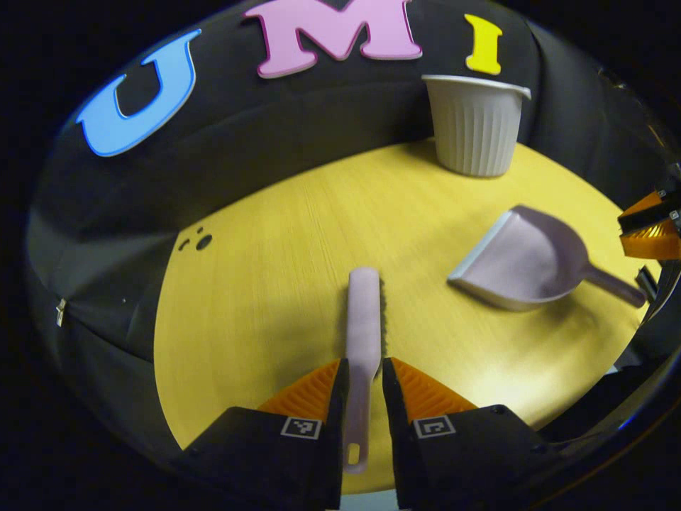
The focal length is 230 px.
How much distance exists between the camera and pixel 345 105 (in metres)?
0.373

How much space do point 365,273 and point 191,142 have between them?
1.418 feet

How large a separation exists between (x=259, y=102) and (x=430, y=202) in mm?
382

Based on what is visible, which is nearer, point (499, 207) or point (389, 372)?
point (389, 372)

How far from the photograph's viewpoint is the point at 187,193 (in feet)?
1.409

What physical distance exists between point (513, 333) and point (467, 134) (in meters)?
0.386

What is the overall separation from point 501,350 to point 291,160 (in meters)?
0.547

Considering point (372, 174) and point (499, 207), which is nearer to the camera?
point (499, 207)

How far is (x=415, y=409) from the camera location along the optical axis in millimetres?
76

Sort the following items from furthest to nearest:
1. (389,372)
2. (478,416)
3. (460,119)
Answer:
1. (460,119)
2. (389,372)
3. (478,416)

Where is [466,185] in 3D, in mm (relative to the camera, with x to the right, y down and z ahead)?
(240, -156, 371)

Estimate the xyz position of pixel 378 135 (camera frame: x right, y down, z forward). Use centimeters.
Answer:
(8.6, -32.9, 47.4)

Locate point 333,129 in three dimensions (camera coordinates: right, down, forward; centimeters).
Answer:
(-2.2, -31.2, 42.5)

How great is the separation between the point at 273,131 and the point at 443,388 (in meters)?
0.505

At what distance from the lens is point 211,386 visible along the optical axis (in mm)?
225

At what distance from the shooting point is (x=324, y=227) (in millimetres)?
378

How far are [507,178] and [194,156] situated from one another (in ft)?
2.155

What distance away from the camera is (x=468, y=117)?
11.22 inches

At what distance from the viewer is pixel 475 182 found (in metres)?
0.373

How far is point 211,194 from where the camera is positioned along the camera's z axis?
467 mm

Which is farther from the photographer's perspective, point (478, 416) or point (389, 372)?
point (389, 372)

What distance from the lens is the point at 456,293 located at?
24.2cm

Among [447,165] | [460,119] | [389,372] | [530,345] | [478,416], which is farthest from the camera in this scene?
[447,165]
